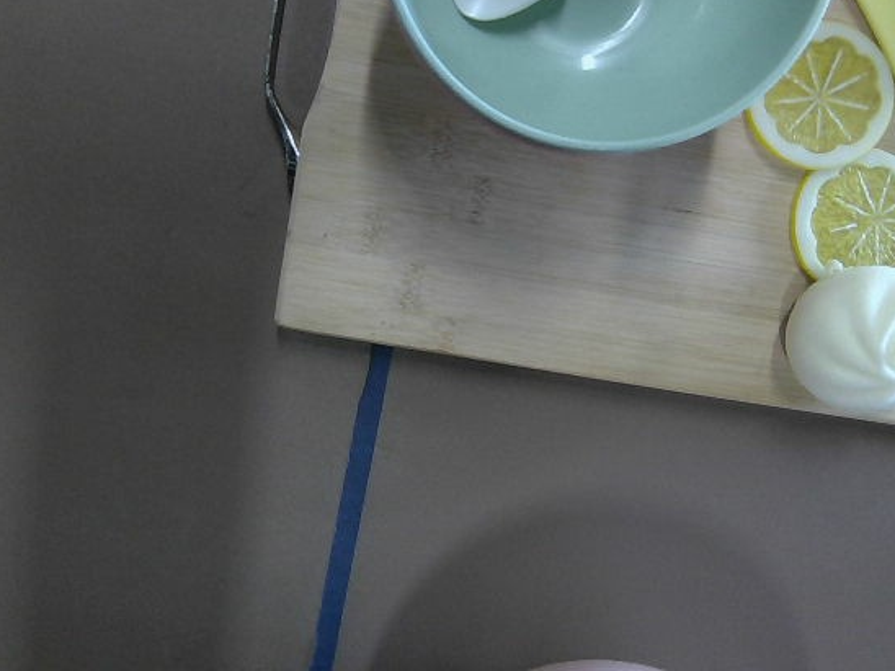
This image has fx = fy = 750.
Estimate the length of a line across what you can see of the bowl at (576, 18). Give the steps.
Physical size ≈ 12.5 cm
Edges: (399, 18), (820, 18)
Size in pixels = 820 − 399 = 421 px
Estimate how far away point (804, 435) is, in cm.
32.6
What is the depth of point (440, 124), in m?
0.292
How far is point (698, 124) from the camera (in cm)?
22.6
